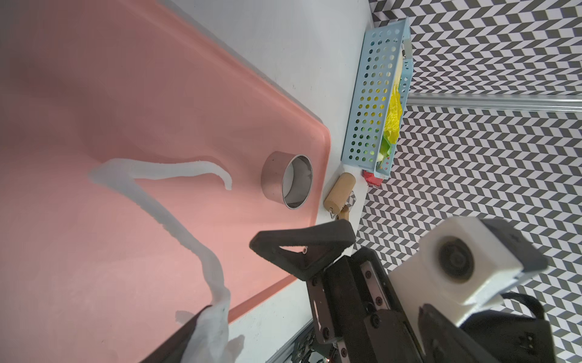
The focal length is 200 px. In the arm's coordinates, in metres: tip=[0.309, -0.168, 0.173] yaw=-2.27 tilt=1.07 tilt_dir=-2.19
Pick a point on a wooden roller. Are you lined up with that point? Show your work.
Wooden roller: at (339, 190)
Going straight down, the gripper lands at: (134, 219)
Error right in the picture: about 0.364 m
Error up in the picture: about -0.104 m (measured in the arm's xy plane; from this camera angle, the point appears above the landing spot)
Picture right, in the arm's axes = (cos(yaw), sin(yaw)) = (cos(-2.27), sin(-2.27)) = (-0.644, -0.765)
Picture up, in the arm's axes = (-sin(yaw), cos(yaw)) = (0.765, -0.644)
Move = error right * picture right + error up * picture up = 0.364 * (-0.644, -0.765) + (-0.104) * (0.765, -0.644) = (-0.314, -0.211) m
Target = tip + move = (0.309, -0.168) + (-0.314, -0.211) = (-0.005, -0.379) m
Distance to move = sqrt((-0.314)^2 + (-0.211)^2) = 0.378 m
Lined up (within 0.02 m)? 0.378 >= 0.02, so no
